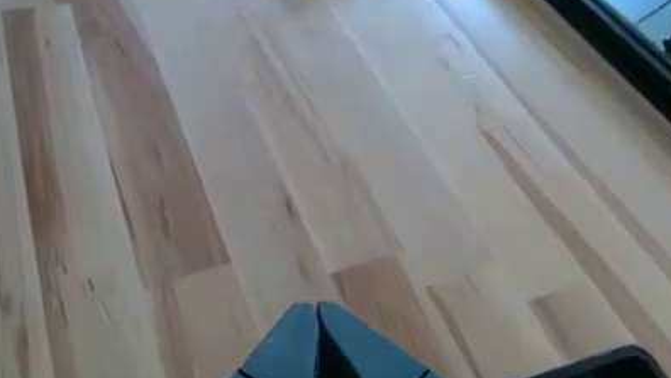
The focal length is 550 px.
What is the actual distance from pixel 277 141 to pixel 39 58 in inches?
6.21

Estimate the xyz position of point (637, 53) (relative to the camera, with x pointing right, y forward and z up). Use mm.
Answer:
(213, 424, 95)

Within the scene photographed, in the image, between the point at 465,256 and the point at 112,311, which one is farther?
the point at 465,256

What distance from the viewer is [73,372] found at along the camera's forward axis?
21.4 centimetres

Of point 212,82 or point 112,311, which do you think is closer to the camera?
point 112,311

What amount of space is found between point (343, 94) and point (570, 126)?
5.94 inches

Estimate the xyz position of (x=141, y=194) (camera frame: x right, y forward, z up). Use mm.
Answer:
(-102, 278, -3)

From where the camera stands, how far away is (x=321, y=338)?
87mm

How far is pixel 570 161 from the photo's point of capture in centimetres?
36.0

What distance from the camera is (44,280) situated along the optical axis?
236 mm

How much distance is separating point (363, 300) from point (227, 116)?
0.453 feet

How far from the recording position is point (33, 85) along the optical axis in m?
0.310

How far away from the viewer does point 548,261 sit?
304 millimetres

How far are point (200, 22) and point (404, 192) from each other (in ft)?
0.608

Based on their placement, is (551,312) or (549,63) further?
(549,63)

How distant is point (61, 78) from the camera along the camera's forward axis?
0.318 m

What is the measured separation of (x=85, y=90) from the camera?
1.035 feet

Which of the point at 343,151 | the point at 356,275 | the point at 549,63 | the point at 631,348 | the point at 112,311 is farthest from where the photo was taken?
the point at 549,63

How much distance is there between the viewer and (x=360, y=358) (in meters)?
0.078

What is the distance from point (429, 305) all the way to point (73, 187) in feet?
0.624

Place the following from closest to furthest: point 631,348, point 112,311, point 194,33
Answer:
point 631,348
point 112,311
point 194,33

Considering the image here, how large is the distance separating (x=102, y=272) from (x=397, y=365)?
0.207m

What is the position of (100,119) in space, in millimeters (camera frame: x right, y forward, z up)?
(-135, 304, 40)
